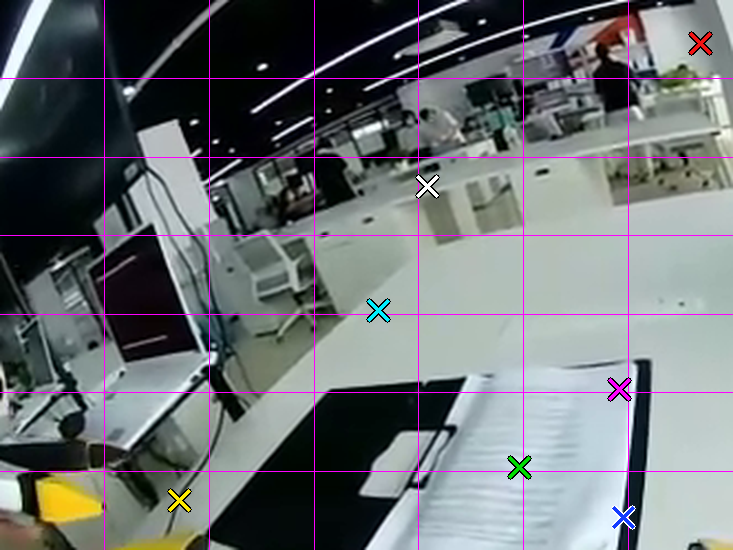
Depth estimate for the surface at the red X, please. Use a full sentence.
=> In this image, the depth of the surface at the red X is roughly 4.725 m.
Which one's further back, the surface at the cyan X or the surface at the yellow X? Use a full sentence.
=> Of the pair the surface at the cyan X and the surface at the yellow X, the one farther out is the surface at the cyan X.
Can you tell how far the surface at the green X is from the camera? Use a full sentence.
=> Measured from the camera, the surface at the green X is 0.379 m away.
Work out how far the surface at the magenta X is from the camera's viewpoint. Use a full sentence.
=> The camera depth at the surface at the magenta X is 0.422 m.
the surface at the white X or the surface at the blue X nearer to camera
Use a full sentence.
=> For the surface at the white X versus the surface at the blue X, closer to the camera is the surface at the blue X.
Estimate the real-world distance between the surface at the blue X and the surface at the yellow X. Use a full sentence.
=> Between the surface at the blue X and the surface at the yellow X, the distance is 0.607 m.
